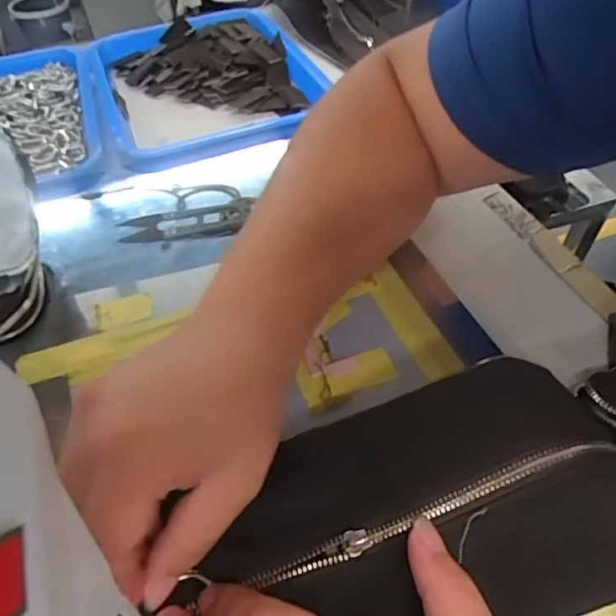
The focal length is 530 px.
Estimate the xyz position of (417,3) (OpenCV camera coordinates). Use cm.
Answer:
(45.0, -126.3, 225.1)

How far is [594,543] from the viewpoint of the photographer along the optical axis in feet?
0.747

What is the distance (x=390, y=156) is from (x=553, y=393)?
168 mm

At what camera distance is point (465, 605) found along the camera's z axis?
21.0 centimetres

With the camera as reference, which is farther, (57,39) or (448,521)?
(57,39)

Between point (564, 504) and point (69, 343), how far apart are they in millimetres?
293

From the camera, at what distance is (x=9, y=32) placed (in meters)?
2.270

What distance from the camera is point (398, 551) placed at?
0.246m

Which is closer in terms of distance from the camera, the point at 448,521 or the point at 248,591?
the point at 248,591

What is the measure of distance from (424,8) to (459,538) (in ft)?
8.051

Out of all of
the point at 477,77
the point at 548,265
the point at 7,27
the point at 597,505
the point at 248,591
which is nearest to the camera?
the point at 248,591

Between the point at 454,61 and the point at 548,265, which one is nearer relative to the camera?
the point at 454,61

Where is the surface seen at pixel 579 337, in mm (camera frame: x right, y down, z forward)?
(177, 20, 356)

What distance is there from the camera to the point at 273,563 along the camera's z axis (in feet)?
0.810

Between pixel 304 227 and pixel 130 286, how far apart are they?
143 millimetres

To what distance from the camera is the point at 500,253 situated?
41.2 cm

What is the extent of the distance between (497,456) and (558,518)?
4.9 cm

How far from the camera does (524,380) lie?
0.289 meters

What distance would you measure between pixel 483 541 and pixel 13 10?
8.764 ft

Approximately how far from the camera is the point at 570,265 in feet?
1.319

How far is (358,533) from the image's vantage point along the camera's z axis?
9.72 inches

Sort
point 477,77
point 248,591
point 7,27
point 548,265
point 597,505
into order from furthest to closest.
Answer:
point 7,27, point 548,265, point 477,77, point 597,505, point 248,591

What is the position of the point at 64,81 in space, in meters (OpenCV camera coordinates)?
(-0.270, -0.250, 0.572)
